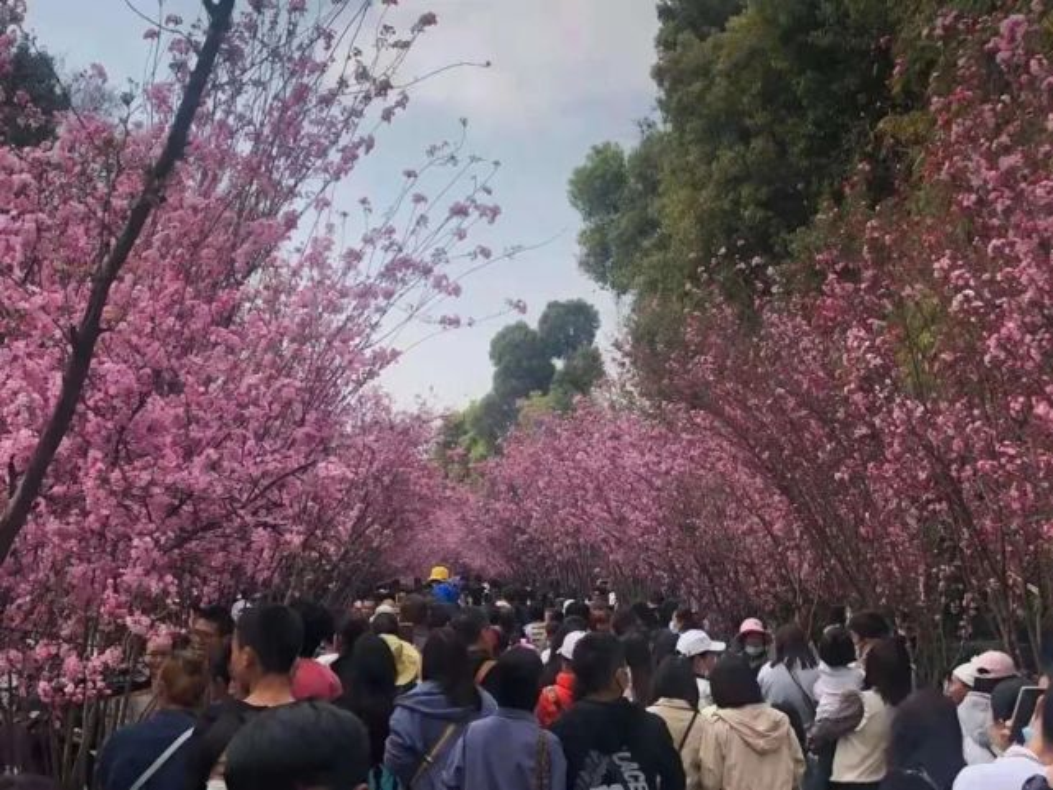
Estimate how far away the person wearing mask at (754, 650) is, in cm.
890.6
